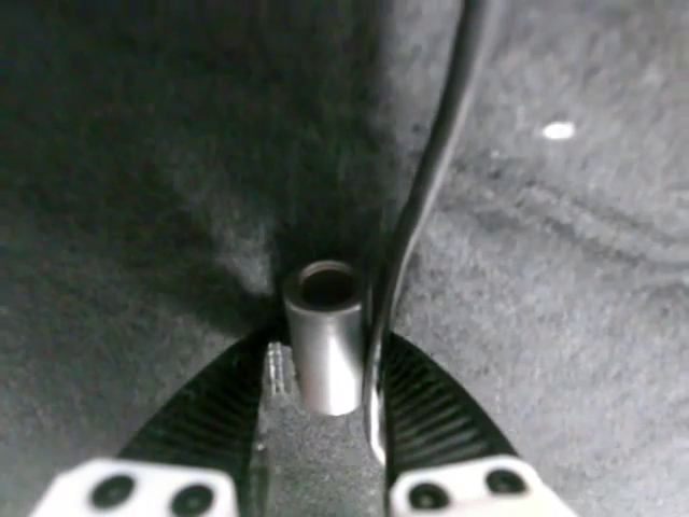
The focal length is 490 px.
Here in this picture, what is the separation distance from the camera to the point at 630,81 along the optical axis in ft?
0.288

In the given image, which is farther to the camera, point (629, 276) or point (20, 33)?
point (629, 276)

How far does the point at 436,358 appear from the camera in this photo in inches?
5.43

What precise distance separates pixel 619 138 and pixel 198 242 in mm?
91

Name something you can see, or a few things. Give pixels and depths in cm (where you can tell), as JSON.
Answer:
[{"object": "metal sleeve", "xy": [324, 324], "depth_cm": 10.2}, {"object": "black cable", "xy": [431, 183]}]

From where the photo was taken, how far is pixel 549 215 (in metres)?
0.107

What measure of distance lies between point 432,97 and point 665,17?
4.0 centimetres

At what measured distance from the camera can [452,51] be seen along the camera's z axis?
0.085 m

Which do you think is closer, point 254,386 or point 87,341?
point 254,386

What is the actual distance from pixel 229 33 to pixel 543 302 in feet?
0.310

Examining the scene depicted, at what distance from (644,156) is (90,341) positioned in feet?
0.469

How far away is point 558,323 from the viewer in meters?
0.128

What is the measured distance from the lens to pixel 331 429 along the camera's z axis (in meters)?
0.163

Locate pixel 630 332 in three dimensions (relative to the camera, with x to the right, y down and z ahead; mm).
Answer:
(76, 21, 129)

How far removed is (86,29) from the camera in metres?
0.085

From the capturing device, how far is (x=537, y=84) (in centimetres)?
8.9

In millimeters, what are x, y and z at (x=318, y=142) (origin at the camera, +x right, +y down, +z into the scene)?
(-4, -22, 98)
